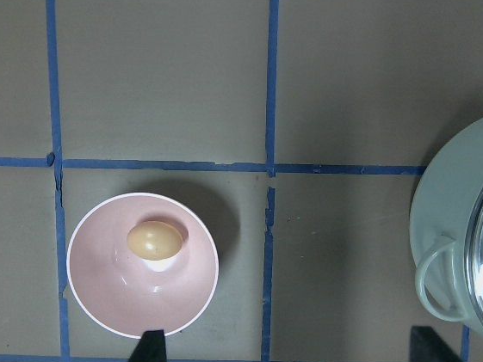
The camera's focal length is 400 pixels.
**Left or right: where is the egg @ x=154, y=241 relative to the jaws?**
Left for the egg @ x=154, y=241.

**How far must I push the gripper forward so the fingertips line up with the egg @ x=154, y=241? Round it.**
26 cm or so.

